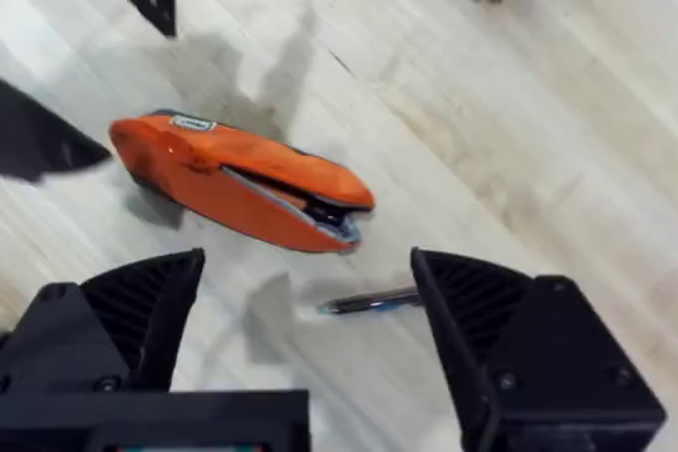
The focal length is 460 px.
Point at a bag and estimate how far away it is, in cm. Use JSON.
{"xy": [230, 170], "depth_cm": 35.0}
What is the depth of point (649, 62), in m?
0.45
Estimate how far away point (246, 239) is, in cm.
44.3
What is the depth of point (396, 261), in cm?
44.0
